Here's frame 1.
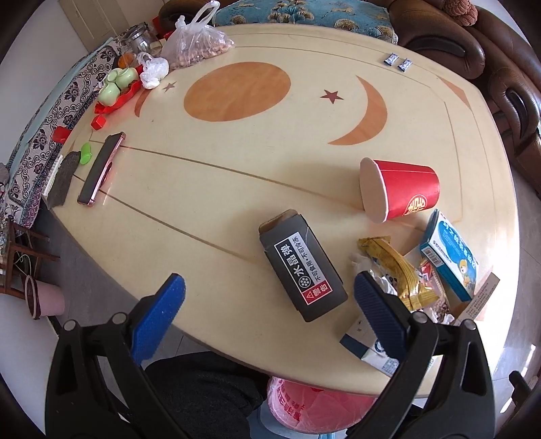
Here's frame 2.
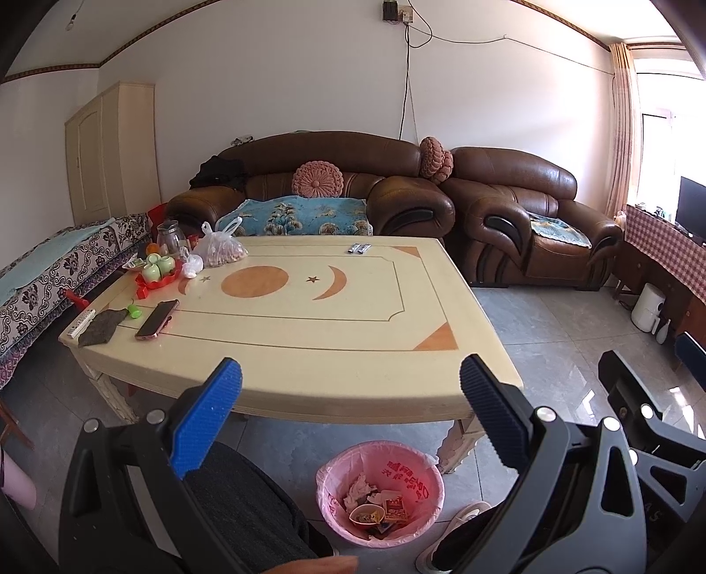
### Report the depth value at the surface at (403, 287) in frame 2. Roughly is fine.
The surface at (403, 287) in frame 2 sits 29in from the camera.

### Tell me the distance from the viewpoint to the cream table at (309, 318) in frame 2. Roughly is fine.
From the lens, the cream table at (309, 318) in frame 2 is about 24in away.

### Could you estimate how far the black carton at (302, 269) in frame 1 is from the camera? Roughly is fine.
The black carton at (302, 269) in frame 1 appears at a camera distance of 8in.

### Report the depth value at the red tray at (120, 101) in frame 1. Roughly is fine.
The red tray at (120, 101) in frame 1 is at a depth of 14in.

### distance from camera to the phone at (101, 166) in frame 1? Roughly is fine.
The phone at (101, 166) in frame 1 lies at roughly 12in from the camera.

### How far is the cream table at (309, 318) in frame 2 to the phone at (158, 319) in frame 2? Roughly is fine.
Taking depth into account, the cream table at (309, 318) in frame 2 and the phone at (158, 319) in frame 2 are 16in apart.

